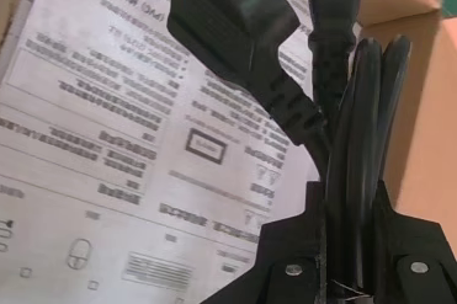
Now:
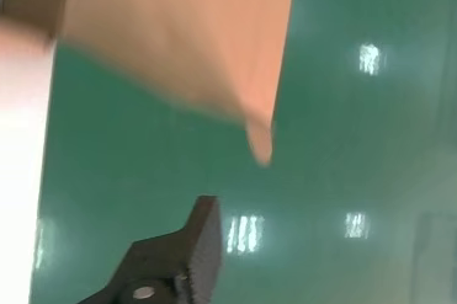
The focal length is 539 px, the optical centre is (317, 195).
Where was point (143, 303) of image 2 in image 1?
on the gripper
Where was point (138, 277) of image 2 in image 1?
on the gripper
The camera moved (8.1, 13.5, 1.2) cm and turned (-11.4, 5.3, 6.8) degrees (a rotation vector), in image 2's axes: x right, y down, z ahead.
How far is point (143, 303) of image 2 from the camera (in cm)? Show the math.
Same point in image 1: it moves with the camera, so can't triangulate
Depth ≈ 10.8 cm
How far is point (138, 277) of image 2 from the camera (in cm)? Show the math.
Same point in image 1: it moves with the camera, so can't triangulate
Depth ≈ 11.7 cm
